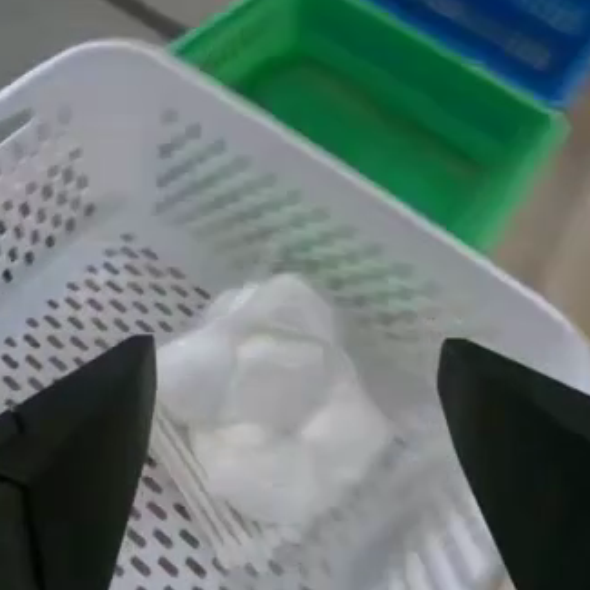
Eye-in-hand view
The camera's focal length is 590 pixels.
Say how far the tool tip is from the white pouch seen at (271,393).
a) 4.4cm b) 6.2cm c) 3.1cm d) 2.2cm
=> b
